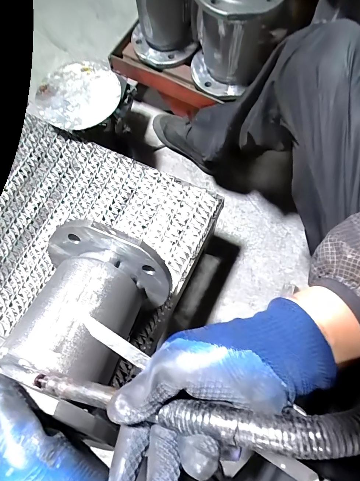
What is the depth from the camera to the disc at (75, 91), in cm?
56.1
